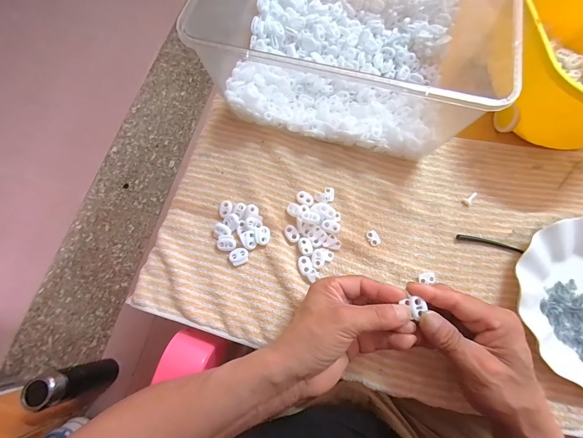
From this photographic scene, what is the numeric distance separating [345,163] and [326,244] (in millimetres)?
113

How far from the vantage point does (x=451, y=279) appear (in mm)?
335

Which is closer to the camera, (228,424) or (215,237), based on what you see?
(228,424)

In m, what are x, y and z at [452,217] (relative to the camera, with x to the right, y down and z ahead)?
(0.196, -0.001, 0.358)

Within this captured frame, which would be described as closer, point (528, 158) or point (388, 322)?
point (388, 322)

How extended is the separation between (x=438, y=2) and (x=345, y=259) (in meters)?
0.376

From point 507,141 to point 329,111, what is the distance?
9.75 inches

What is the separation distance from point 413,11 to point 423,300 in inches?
15.77

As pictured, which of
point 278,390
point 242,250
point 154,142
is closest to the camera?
point 278,390

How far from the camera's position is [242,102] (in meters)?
0.353

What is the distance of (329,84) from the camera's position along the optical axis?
1.329ft

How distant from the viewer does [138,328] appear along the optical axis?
33.00 inches

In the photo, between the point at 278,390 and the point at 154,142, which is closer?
the point at 278,390

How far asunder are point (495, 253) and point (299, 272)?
0.232 metres

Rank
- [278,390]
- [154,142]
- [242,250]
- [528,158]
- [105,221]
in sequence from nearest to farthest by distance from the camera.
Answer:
[278,390] → [242,250] → [528,158] → [105,221] → [154,142]

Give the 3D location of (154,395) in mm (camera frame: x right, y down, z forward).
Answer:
(-123, 159, 263)

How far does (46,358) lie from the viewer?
76.2 cm

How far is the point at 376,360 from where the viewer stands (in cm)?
30.9

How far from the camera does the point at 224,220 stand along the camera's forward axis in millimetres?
350

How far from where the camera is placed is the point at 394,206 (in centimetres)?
36.2

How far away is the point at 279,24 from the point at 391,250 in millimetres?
335

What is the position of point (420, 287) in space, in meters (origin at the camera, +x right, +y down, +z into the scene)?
(0.118, 0.063, 0.268)

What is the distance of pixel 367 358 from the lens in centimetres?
31.1
